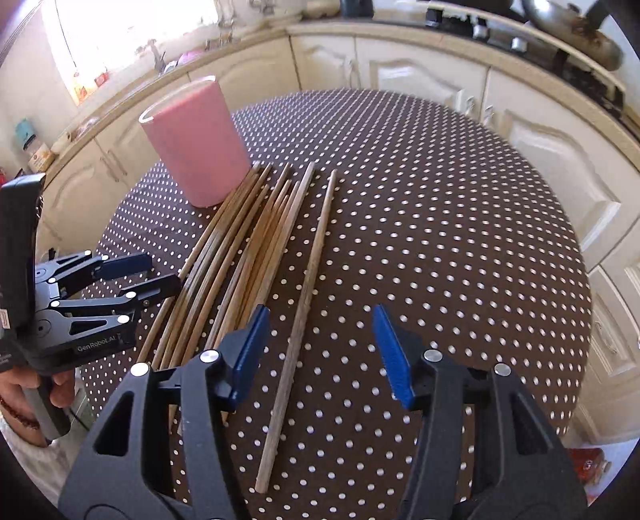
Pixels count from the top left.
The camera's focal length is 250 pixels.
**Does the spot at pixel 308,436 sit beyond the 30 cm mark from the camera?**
No

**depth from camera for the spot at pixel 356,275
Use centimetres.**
About 16.9 cm

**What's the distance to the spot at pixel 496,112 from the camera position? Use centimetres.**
About 36.0 cm

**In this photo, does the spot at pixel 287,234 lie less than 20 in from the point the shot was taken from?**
Yes

